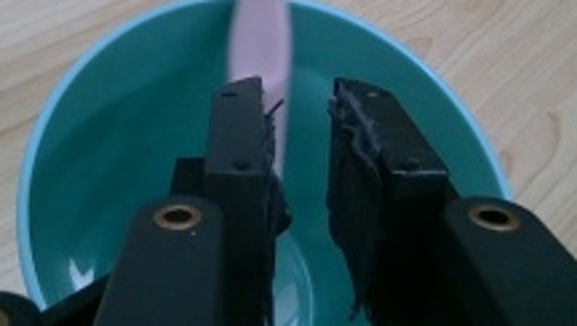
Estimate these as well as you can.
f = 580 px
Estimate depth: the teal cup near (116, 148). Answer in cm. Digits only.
12.9

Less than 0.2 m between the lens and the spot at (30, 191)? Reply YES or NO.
YES.

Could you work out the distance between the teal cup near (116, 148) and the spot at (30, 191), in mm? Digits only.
38

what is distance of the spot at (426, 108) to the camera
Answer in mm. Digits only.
123

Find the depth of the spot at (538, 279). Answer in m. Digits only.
0.065

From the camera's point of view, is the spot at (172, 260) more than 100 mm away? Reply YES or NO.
NO.

